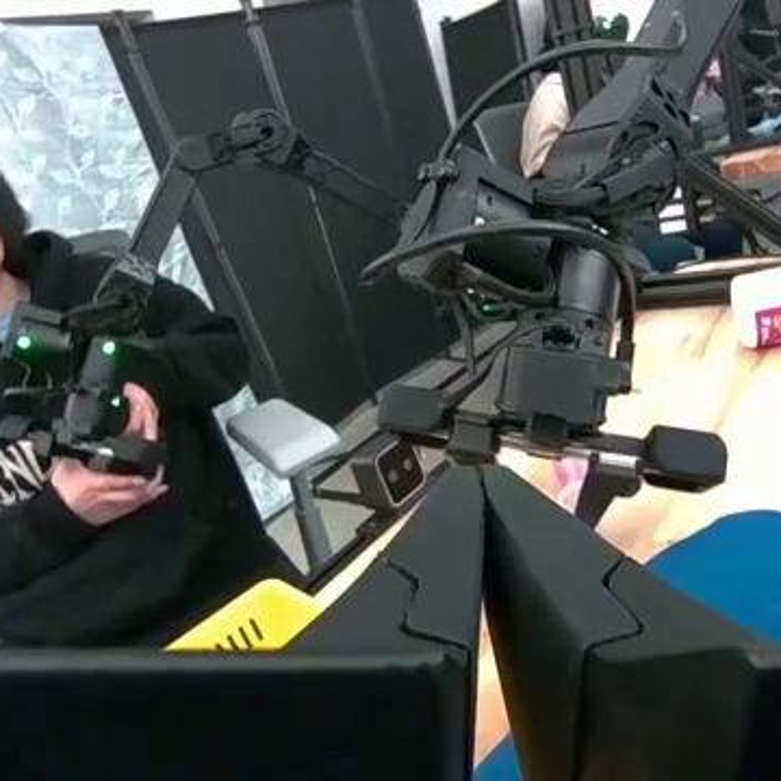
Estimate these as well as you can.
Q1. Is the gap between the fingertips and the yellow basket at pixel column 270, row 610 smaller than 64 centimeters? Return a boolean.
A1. True

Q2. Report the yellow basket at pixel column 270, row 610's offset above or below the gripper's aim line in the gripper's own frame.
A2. 18.7 centimeters down

